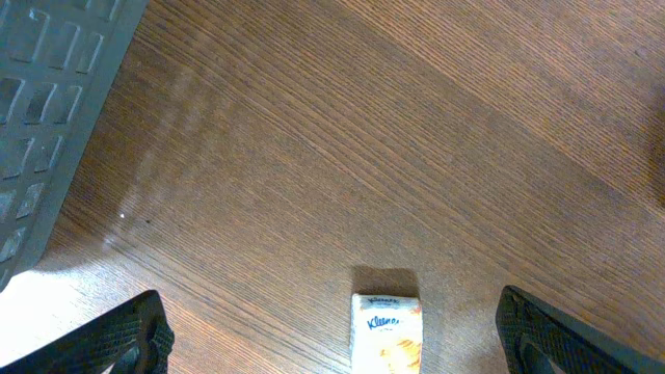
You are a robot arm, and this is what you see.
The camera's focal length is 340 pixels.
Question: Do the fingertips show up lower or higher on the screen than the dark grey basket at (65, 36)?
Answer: Lower

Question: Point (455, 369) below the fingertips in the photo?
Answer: Yes

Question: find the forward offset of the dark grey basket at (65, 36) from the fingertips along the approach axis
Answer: 14.2 cm

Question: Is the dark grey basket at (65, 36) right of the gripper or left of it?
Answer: Left

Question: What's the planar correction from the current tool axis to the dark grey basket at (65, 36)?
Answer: 15.5 cm to the left, then 6.5 cm up

